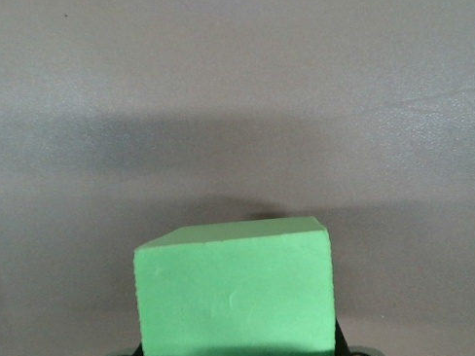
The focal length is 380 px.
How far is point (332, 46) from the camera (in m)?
0.194
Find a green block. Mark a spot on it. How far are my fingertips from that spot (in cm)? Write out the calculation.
Where the fingertips would meet: at (249, 322), depth ≈ 16.4 cm
Green block: at (236, 296), depth ≈ 10.9 cm
Ahead = object depth - fingertip depth = 10.9 - 16.4 = -5.5 cm
Right of the fingertips ≈ 0.0 cm
Down from the fingertips ≈ -2.8 cm
Straight-line distance = √(ahead² + right² + down²) = √((-5.5)² + 0.0² + (-2.8)²) = 6.2 cm
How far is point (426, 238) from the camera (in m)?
0.205
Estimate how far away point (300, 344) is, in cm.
11.1
